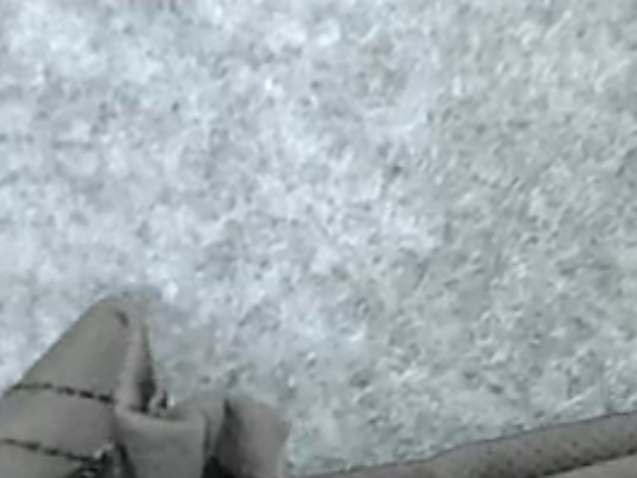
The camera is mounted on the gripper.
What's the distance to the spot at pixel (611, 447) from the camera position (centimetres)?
13.9 centimetres.

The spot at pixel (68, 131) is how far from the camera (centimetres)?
12.1 centimetres.

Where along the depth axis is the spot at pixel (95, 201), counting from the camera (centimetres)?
12.3 centimetres.

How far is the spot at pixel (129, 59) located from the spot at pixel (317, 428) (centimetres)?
4.9 centimetres.

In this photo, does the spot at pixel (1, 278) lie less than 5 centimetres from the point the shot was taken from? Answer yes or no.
No.

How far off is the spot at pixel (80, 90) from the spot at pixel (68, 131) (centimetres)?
0.5 centimetres.

